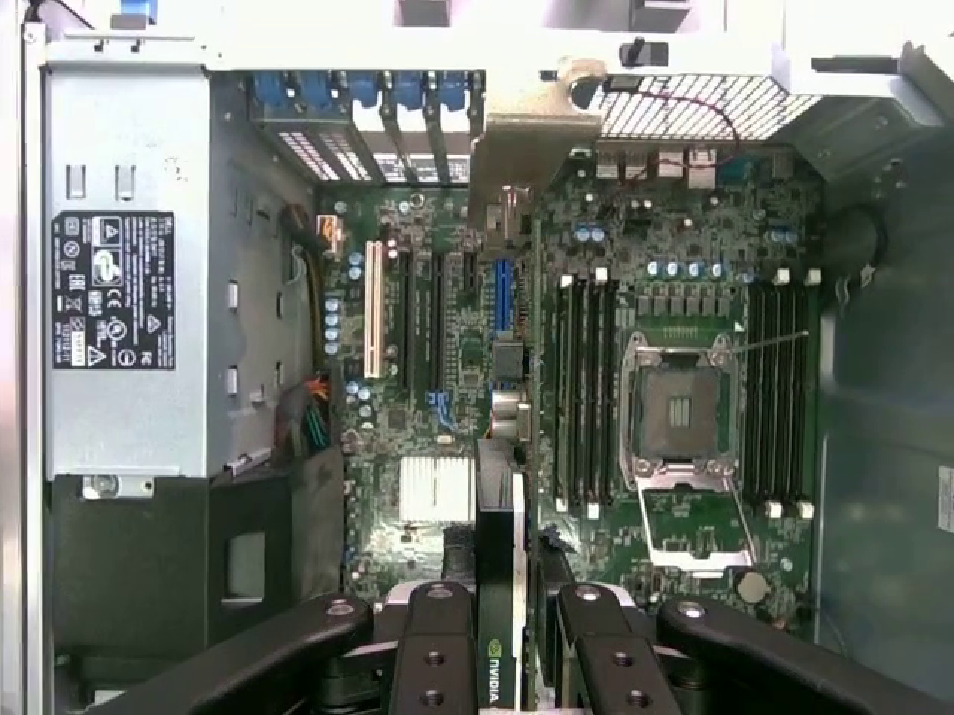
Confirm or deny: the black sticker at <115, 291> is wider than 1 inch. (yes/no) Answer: Yes
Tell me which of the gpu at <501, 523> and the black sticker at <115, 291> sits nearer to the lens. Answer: The gpu
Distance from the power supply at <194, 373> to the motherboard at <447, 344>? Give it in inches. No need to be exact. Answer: ~7 inches
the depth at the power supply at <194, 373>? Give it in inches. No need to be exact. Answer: ~9 inches
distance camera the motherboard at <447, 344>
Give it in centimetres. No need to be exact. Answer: ~38 centimetres
